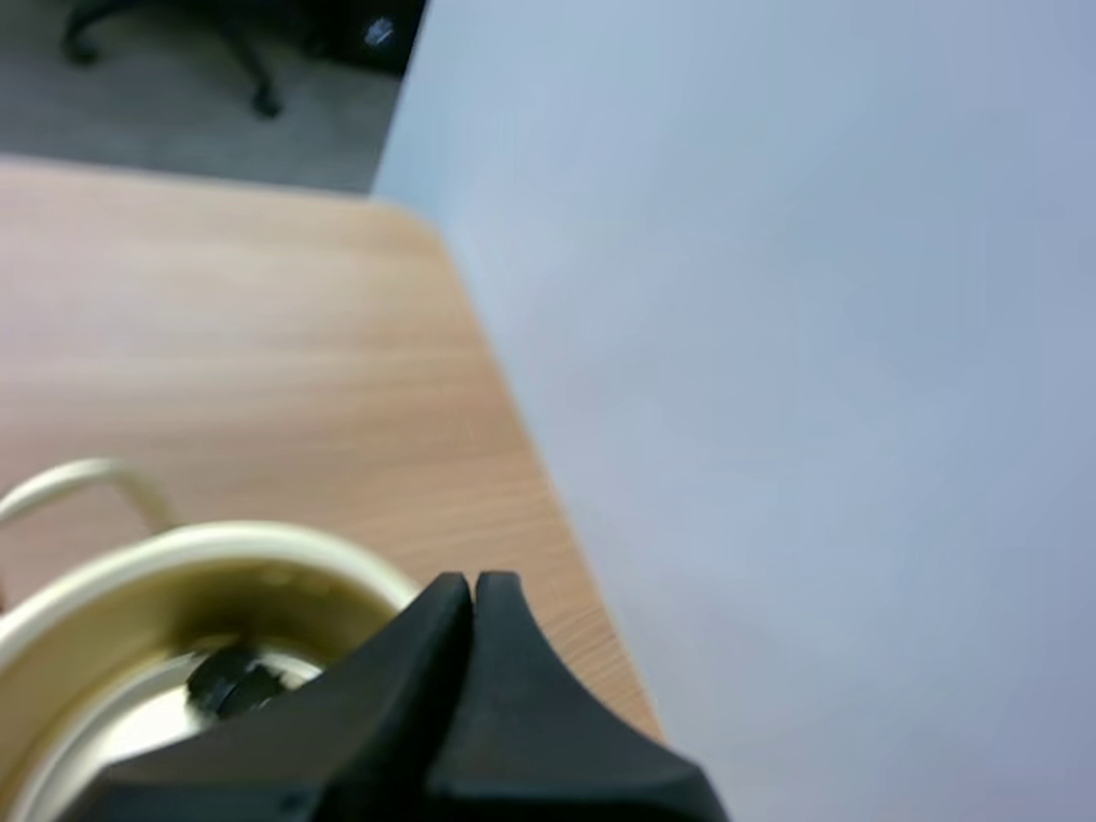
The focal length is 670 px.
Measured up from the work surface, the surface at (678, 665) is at 0.035 m.
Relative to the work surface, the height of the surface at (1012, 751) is 0.164 m.
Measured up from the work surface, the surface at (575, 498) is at 0.015 m.
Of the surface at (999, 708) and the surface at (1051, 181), the surface at (1051, 181) is higher.
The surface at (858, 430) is 0.185 m above the work surface.
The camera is 0.301 m above the work surface.
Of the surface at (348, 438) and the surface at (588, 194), the surface at (348, 438) is lower.
